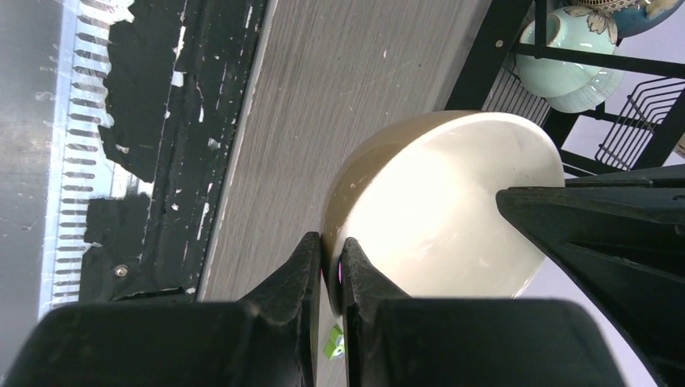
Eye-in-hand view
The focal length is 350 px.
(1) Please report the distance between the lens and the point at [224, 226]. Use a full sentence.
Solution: The point at [224, 226] lies at roughly 35.8 cm from the camera.
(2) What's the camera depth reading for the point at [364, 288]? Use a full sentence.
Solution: The point at [364, 288] lies at roughly 8.6 cm from the camera.
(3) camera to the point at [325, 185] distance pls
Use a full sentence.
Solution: The camera's distance to the point at [325, 185] comes out to 41.6 cm.
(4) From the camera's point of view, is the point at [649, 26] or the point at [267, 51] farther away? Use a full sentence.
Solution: In terms of distance to the camera, between the point at [267, 51] and the point at [649, 26] the larger belongs to the point at [649, 26].
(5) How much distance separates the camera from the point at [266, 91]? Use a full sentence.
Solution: The camera is separated from the point at [266, 91] by 32.2 cm.
